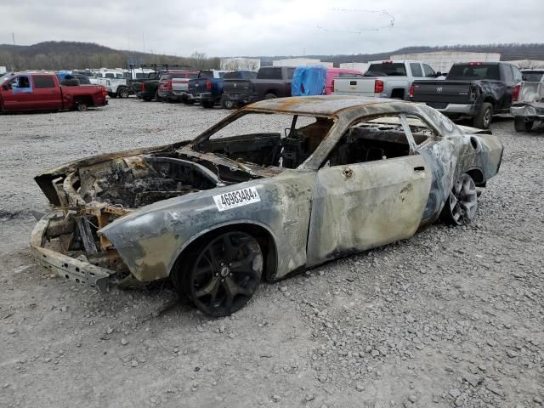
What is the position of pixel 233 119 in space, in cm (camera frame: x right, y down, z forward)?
(-40, -87, 456)

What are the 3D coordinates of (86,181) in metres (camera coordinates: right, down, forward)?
(-1.67, -0.20, 3.98)

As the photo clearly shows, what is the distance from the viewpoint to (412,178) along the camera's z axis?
3.93m

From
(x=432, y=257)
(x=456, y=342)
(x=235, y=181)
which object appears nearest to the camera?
(x=456, y=342)

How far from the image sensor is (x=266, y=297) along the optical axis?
3473mm

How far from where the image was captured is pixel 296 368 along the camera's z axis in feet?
8.86

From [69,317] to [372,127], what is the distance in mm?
3749

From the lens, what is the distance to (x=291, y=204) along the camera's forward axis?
324 cm

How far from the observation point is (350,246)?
370 cm

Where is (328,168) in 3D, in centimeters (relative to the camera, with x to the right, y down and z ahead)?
(45, -28, 353)

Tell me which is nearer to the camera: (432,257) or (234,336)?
(234,336)

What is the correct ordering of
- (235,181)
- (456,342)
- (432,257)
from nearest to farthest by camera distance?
1. (456,342)
2. (235,181)
3. (432,257)

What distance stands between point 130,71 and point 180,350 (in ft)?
93.0

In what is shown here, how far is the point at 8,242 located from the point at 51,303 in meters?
1.47

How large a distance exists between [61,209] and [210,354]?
159 centimetres

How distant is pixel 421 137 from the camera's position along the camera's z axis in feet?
15.7

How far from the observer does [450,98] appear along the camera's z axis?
34.5ft

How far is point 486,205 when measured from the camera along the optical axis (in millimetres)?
5688

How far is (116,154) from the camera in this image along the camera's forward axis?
4359 mm

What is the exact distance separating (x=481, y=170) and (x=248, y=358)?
362cm

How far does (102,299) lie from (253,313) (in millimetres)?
1188

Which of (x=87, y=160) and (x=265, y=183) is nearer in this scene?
(x=265, y=183)
